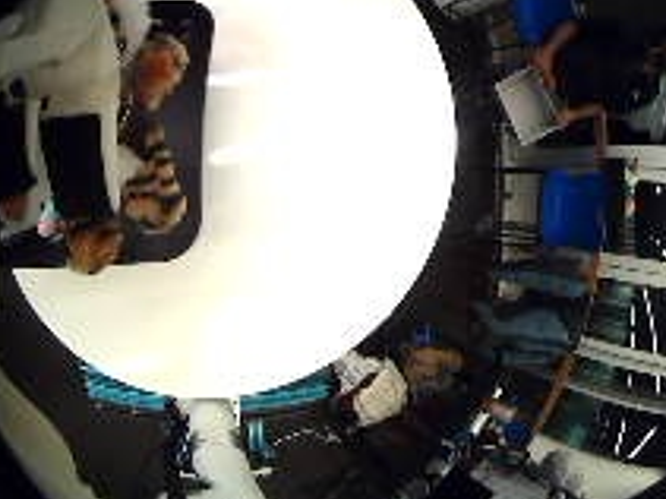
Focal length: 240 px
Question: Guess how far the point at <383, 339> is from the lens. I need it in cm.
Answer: ~163.3 cm

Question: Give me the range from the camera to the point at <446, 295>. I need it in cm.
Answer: ~187.4 cm

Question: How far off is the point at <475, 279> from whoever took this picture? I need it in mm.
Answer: ~2050 mm

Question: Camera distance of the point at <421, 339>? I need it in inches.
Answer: ~52.3 in

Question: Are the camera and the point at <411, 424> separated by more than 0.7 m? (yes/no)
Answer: yes

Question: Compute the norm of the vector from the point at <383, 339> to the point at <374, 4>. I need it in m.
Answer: ~1.774 m

